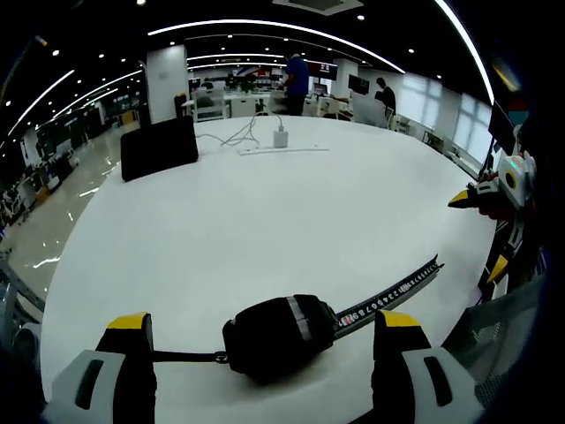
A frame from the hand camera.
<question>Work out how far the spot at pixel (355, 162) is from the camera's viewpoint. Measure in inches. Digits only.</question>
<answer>19.4</answer>
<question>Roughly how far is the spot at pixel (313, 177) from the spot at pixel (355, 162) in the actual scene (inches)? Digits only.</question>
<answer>7.4</answer>
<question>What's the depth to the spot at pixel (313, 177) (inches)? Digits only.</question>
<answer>15.9</answer>
